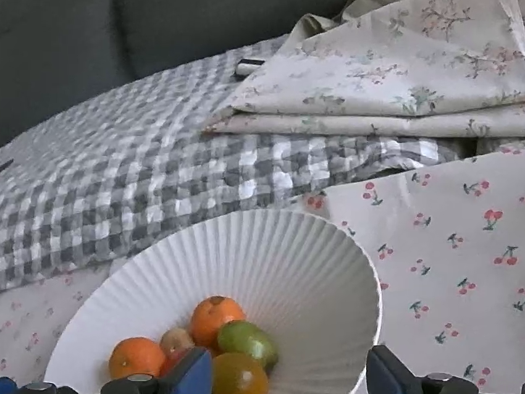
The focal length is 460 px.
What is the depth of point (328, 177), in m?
0.360
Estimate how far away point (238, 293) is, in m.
0.305
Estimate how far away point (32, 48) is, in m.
0.857
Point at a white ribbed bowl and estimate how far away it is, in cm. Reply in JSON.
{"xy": [301, 280], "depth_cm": 28.1}
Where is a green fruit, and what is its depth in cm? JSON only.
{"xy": [239, 336], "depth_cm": 25.0}
